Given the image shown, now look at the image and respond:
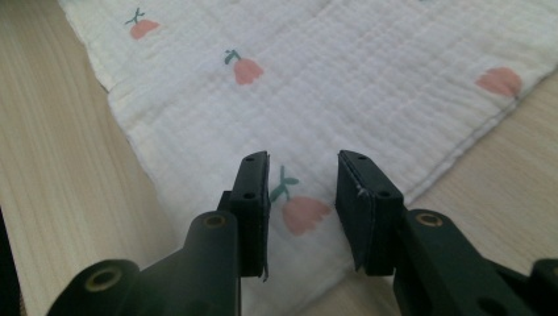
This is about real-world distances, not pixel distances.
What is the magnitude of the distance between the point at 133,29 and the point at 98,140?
77 millimetres

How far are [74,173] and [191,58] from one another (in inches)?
3.28

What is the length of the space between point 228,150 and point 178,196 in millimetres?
29

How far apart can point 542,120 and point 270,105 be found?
109 mm

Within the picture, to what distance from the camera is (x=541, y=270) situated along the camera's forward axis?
55 millimetres

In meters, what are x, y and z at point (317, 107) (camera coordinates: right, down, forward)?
(0.018, -0.023, 0.130)

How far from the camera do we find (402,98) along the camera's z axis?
0.408ft

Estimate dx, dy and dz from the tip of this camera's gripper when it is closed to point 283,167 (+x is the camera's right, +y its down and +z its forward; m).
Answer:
(-0.007, -0.002, 0.008)

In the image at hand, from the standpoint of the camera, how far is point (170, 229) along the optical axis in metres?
0.118

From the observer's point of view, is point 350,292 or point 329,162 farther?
point 329,162

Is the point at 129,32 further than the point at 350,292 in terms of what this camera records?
Yes

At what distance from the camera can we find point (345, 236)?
0.105 m

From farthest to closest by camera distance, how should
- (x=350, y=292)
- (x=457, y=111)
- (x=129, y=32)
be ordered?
(x=129, y=32)
(x=457, y=111)
(x=350, y=292)

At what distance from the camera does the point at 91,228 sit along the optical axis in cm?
12.5

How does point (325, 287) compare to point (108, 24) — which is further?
point (108, 24)

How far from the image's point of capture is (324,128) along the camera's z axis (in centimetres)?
12.5

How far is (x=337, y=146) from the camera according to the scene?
120 mm

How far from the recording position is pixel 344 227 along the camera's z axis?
4.06 inches

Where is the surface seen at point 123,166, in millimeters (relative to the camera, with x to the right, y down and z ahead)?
(-74, 4, 136)

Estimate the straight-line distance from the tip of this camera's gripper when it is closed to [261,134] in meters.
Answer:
0.029

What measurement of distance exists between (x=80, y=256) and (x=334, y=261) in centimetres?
10.6

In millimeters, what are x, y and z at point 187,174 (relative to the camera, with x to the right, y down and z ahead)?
(-41, 8, 128)

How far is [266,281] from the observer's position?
0.103 metres

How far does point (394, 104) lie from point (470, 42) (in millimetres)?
48

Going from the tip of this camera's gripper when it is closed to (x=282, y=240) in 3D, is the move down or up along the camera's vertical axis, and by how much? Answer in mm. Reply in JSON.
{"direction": "down", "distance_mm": 25}

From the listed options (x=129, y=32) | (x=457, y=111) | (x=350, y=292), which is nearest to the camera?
(x=350, y=292)

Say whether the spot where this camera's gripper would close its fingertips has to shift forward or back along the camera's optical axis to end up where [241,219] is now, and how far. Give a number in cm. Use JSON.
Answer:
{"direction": "back", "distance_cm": 4.3}
